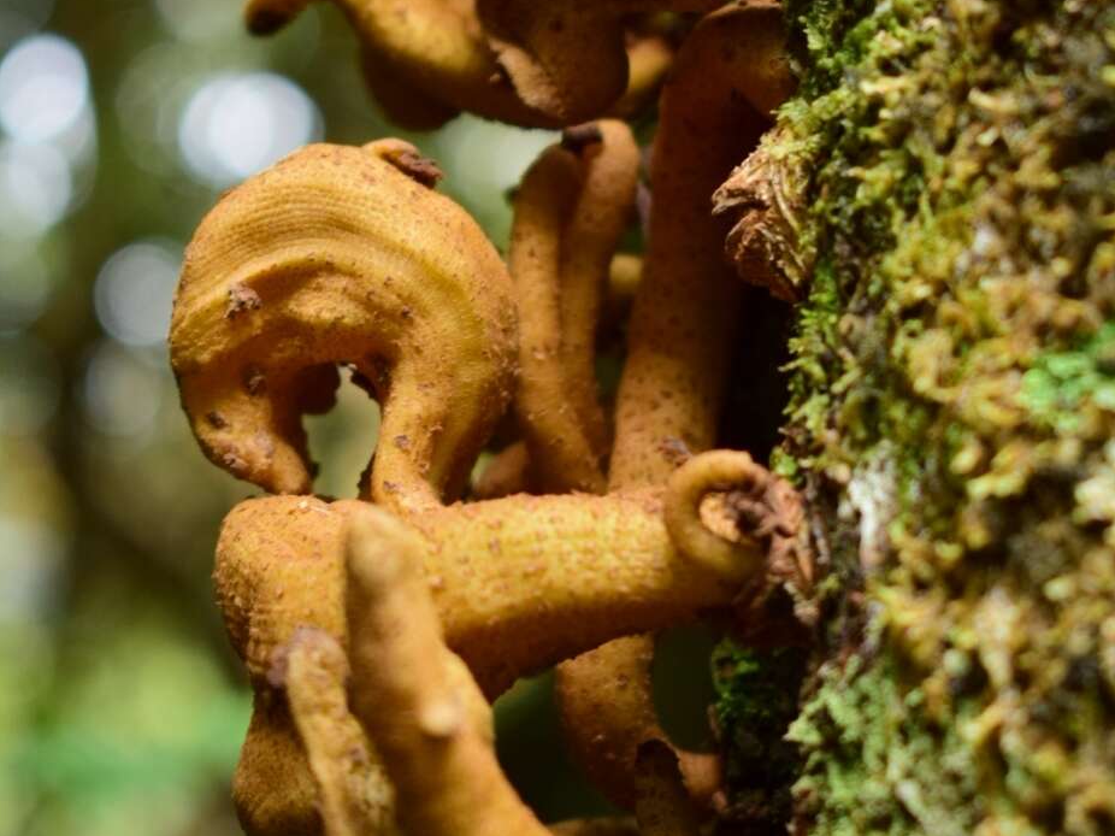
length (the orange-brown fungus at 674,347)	6.3 cm
